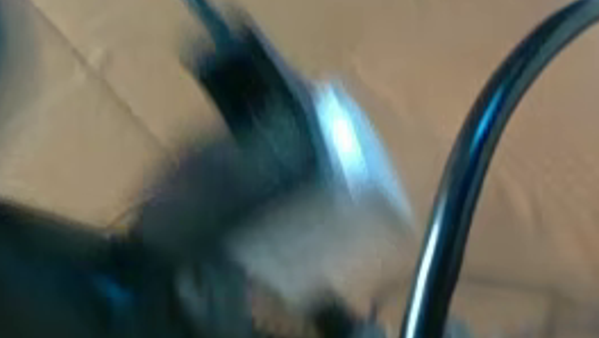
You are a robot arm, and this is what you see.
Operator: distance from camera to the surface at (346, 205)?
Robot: 184mm
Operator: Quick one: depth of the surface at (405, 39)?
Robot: 909mm
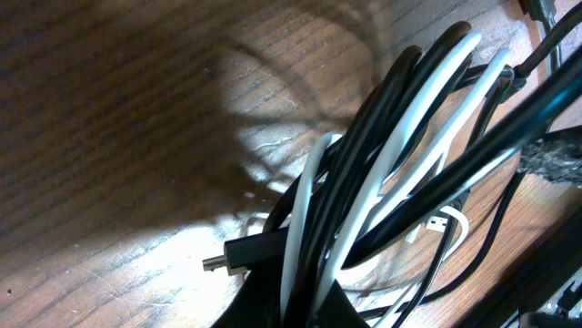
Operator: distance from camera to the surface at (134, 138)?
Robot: 86mm
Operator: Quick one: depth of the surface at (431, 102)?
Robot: 66mm
